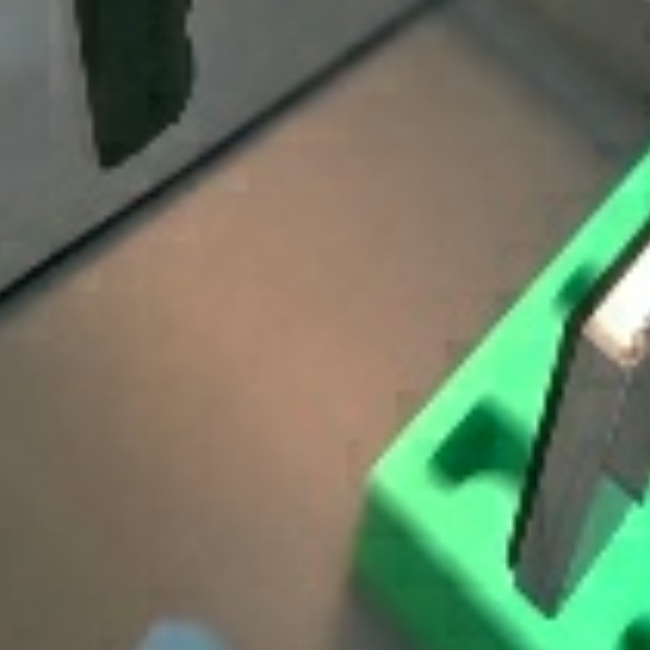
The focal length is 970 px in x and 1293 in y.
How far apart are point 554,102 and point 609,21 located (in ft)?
0.140

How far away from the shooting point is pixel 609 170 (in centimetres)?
53.1

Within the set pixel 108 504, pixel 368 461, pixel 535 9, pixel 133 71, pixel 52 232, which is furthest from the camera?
pixel 535 9

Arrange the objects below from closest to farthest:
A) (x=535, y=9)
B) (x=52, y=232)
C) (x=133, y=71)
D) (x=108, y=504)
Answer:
(x=133, y=71)
(x=108, y=504)
(x=52, y=232)
(x=535, y=9)

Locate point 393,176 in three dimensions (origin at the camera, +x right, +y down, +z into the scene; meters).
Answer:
(0.034, -0.056, 0.508)

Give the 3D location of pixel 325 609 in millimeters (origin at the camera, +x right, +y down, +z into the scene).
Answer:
(0, 85, 375)

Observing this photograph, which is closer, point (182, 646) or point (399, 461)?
point (182, 646)

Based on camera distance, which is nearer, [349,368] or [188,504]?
[188,504]

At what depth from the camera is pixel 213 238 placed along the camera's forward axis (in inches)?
18.51

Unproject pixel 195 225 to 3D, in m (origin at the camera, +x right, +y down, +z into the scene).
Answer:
(-0.063, -0.035, 0.473)

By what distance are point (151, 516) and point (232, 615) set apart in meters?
0.047

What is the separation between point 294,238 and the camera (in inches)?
18.77

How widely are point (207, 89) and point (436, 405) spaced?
0.637ft

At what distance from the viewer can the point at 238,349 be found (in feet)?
1.433

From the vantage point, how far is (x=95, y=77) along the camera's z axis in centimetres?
15.4

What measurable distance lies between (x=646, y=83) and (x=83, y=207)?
0.306 m

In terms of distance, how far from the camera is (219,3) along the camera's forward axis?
0.501 meters

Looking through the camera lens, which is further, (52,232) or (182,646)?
(52,232)

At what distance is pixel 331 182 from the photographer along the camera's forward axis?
1.638 feet

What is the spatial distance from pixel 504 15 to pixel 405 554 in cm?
31.7

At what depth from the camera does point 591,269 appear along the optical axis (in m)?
0.419

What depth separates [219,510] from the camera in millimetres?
393

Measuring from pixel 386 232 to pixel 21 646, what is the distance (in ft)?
0.768
